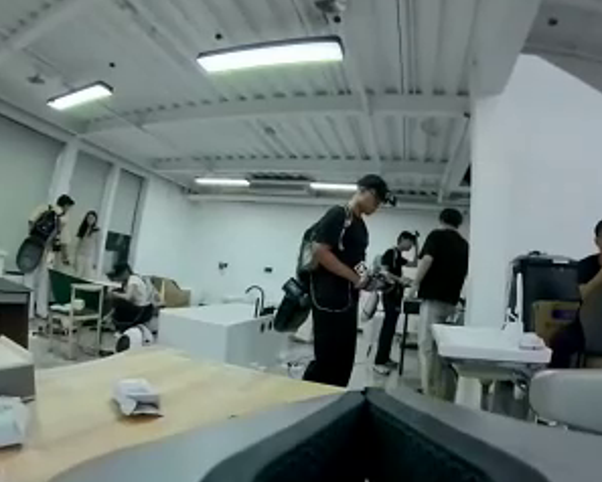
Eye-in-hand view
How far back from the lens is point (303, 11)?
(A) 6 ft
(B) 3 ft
A
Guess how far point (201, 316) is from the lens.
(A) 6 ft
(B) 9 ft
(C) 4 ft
B
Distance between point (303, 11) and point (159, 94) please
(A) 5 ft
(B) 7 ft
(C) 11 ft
B
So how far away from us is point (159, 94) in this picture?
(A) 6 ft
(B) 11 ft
B
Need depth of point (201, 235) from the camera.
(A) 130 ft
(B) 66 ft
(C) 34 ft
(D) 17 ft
D
